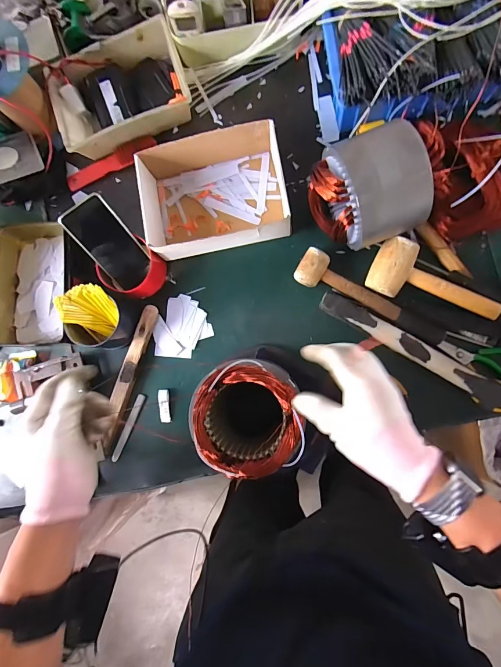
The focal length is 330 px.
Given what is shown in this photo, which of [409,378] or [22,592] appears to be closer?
[22,592]

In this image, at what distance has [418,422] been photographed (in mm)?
606

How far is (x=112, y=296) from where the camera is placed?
1.864 ft

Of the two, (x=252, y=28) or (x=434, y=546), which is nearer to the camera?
(x=434, y=546)

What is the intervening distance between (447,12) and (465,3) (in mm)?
24

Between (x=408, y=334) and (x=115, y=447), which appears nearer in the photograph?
(x=408, y=334)

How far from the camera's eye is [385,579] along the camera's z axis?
1.297ft

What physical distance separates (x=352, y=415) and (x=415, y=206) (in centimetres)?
32.6

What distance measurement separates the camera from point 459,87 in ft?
1.520

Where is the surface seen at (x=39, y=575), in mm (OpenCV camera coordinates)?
(-192, 220, 304)

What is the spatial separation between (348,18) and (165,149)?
13.87 inches

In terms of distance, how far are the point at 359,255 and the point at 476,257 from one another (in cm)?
20.0

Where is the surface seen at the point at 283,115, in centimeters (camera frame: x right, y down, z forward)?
(6.3, -41.5, 63.6)

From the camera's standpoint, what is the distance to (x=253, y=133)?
58.5 centimetres

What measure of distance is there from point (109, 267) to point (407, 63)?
2.329 ft

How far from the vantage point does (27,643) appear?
0.290m

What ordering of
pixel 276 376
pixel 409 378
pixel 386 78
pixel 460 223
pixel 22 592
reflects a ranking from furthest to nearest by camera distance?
1. pixel 409 378
2. pixel 460 223
3. pixel 386 78
4. pixel 276 376
5. pixel 22 592

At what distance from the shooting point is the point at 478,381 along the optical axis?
545 millimetres

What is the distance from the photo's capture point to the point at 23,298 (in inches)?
25.44

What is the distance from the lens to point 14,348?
668mm

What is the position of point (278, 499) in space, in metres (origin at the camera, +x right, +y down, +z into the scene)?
(0.073, 0.431, 0.867)

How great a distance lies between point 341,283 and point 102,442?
1.661 ft

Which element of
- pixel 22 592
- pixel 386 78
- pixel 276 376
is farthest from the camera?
pixel 386 78
